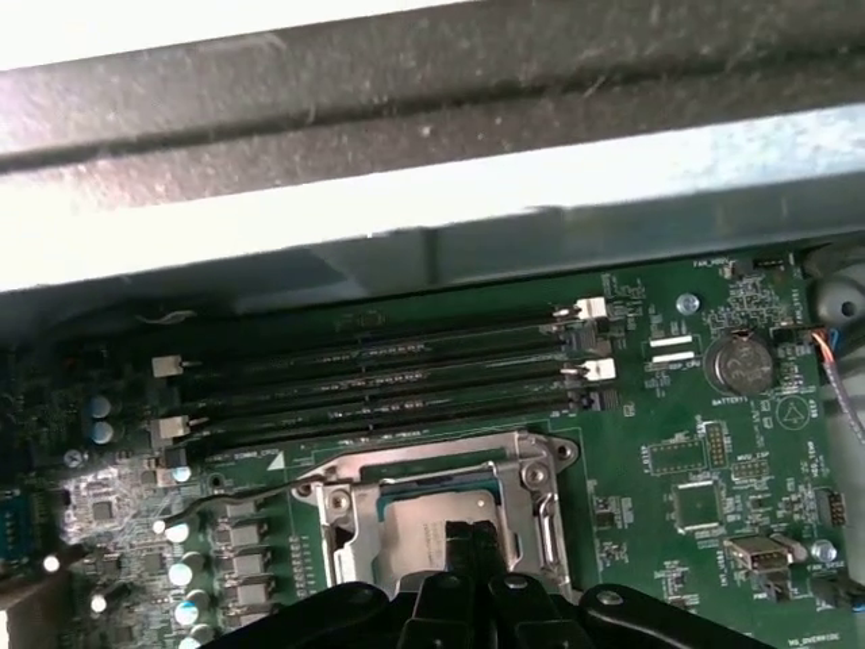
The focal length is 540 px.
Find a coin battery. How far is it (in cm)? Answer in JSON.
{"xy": [739, 363], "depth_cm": 18.7}
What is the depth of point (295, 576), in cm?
19.1
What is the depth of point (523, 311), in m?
0.192
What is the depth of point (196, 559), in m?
0.190
